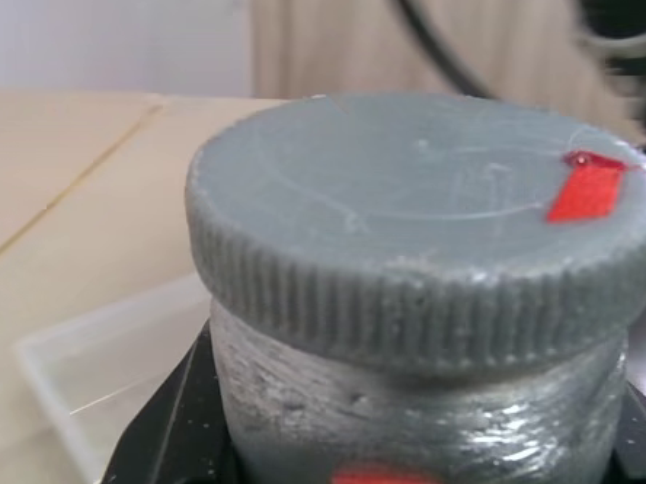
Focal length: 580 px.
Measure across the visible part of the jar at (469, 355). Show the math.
Actual span ≈ 4.3 cm
Opposite edges: (213, 347), (623, 360)
Apparent span = √((623 − 213)² + (360 − 347)²) = 410 px
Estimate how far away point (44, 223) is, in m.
0.41
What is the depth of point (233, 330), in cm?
5.8
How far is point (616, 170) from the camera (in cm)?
6.0
